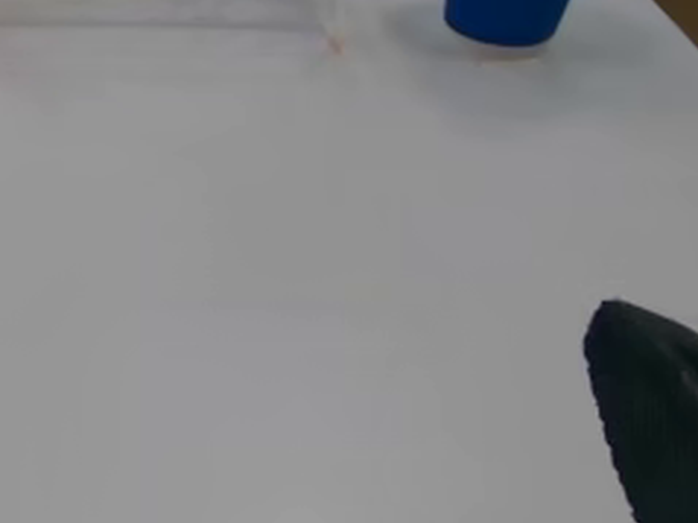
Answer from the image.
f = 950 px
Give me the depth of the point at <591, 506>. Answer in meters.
That's 0.299 m.
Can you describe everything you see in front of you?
I see a mostly bare, whitish surface. The lower part of a blue object is at the top, cut off by the edge of the view, and a dark, tapered gripper finger reaches in at the lower right. There is also a small orange mark near the top, and a patch of brown in the top right corner.
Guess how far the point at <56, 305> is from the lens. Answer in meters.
About 0.331 m.
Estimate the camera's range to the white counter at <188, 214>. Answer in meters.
Looks like 0.387 m.
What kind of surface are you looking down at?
A plain, smooth, whitish surface
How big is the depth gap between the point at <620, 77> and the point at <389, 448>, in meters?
It's 0.227 m deeper.
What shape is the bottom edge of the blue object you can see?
Rounded, like the base of a cup
